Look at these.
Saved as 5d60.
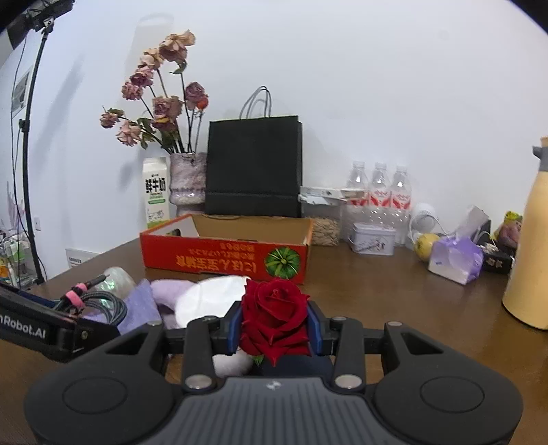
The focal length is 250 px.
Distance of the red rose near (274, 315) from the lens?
About 0.120 m.
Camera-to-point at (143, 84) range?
About 0.483 m.
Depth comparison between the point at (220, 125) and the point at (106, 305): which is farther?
The point at (220, 125).
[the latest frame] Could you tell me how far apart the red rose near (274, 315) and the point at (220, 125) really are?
About 0.620 m.
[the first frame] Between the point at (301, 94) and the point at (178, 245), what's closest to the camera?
The point at (178, 245).
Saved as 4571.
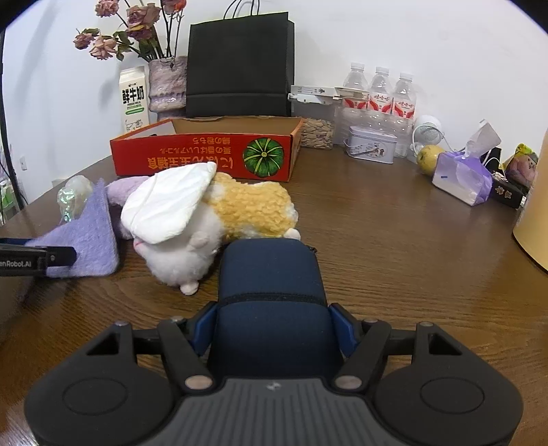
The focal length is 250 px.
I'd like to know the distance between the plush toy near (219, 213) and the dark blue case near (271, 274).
About 0.081 m.
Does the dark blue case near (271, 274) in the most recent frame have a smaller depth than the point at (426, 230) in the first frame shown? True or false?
True.
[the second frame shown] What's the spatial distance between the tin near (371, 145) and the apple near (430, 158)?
About 0.127 m.
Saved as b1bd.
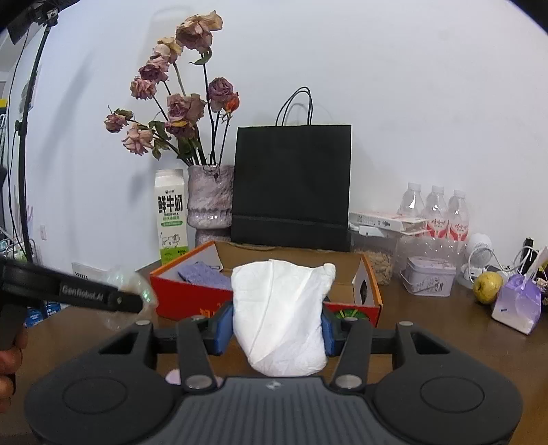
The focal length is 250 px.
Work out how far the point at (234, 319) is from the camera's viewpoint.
About 0.119 m.
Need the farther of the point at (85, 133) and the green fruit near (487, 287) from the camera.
The point at (85, 133).
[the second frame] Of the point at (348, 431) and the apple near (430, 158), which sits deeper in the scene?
The apple near (430, 158).
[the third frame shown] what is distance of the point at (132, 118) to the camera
About 0.528 m.
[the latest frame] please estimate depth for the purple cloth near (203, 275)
About 0.436 m.
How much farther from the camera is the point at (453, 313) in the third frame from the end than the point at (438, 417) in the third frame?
0.278 m.
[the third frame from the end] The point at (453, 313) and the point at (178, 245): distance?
About 0.481 m.
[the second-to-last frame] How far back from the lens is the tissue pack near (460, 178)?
About 0.351 m.
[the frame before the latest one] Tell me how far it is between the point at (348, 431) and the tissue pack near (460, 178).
About 0.472 m.
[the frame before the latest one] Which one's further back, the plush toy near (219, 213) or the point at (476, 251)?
The point at (476, 251).
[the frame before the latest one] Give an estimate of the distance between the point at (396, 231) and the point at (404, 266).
About 0.064 m.
